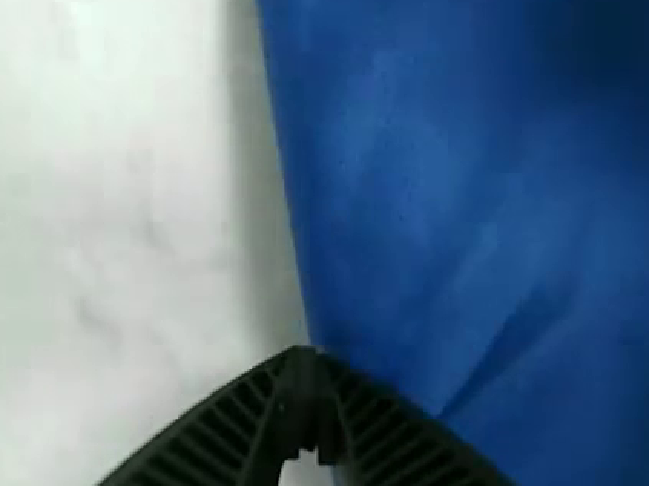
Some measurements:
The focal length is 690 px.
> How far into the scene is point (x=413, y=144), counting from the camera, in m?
about 0.134 meters
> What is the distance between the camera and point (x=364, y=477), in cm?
about 9.5 centimeters
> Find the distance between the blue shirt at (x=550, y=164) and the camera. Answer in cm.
about 13.8 centimeters
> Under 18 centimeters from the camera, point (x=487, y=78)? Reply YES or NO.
YES
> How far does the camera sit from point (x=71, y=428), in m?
about 0.143 meters
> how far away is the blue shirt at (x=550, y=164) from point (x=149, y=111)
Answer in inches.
about 3.1 inches
